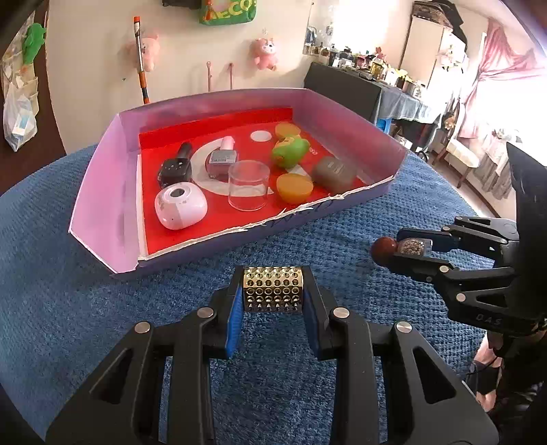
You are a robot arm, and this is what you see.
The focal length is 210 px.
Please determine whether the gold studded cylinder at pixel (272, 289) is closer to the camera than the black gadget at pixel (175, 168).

yes

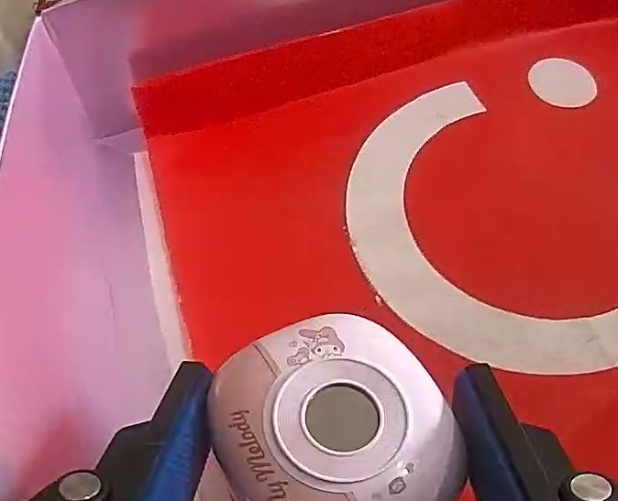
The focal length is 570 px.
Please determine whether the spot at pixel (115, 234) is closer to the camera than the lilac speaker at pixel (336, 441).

no

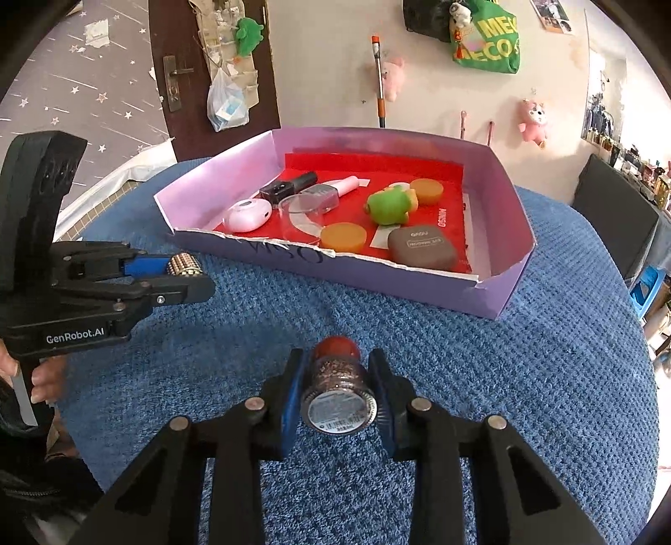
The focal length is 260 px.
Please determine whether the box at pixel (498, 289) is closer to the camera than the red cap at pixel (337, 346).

no

